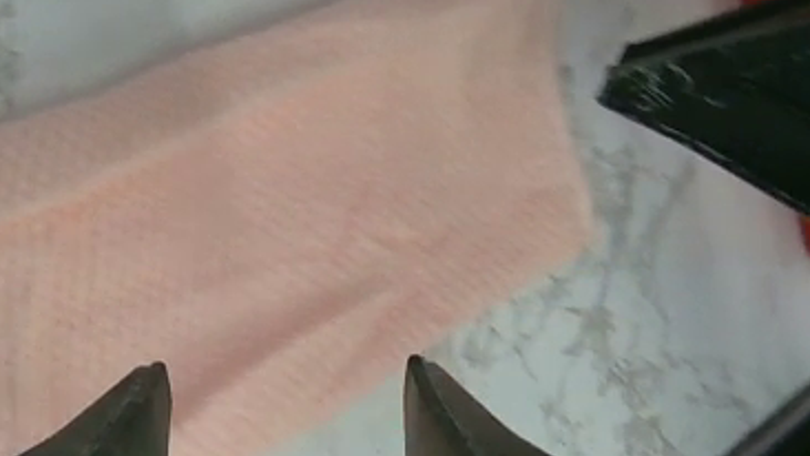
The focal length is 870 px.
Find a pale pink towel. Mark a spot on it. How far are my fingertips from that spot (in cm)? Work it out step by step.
Where the fingertips would meet: at (281, 382), depth ≈ 14.9 cm
Pale pink towel: at (282, 209), depth ≈ 29.4 cm
Ahead = object depth - fingertip depth = 29.4 - 14.9 = 14.5 cm
Right of the fingertips ≈ -0.2 cm
Down from the fingertips ≈ -4.1 cm
Total distance = sqrt(ahead^2 + right^2 + down^2) = sqrt(14.5^2 + (-0.2)^2 + (-4.1)^2) = 15.1 cm
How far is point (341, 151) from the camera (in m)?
0.30
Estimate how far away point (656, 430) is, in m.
0.43
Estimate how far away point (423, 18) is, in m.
0.29
